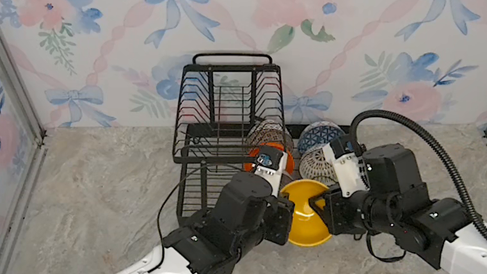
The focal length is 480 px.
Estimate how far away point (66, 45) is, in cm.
107.1
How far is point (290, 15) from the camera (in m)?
1.02
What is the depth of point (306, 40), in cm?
107.0
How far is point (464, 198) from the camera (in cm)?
55.3
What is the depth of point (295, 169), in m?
1.09
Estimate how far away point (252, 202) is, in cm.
60.7
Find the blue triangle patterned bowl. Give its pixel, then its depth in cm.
(322, 133), 115.5 cm
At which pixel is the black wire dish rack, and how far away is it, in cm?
(230, 102), 120.5 cm
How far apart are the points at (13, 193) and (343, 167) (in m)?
0.83
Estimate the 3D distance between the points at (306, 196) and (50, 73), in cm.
69.1
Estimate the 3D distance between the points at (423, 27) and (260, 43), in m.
0.36
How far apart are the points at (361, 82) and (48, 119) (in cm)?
79.8
